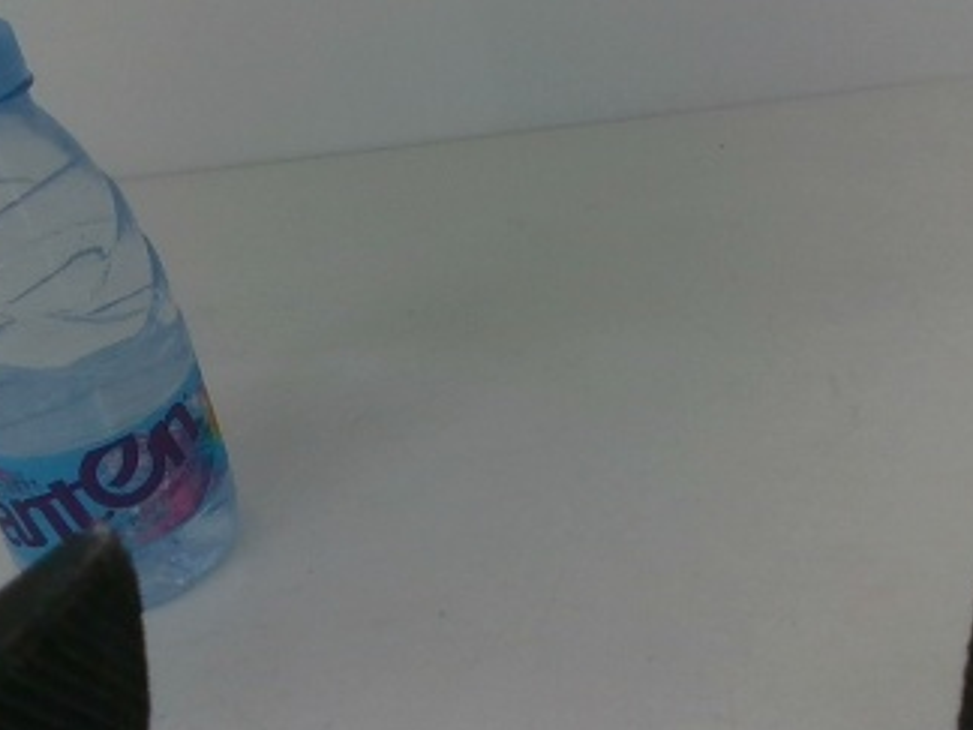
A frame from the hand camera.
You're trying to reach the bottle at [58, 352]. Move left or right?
Left

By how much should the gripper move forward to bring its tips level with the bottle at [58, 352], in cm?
21.2 centimeters

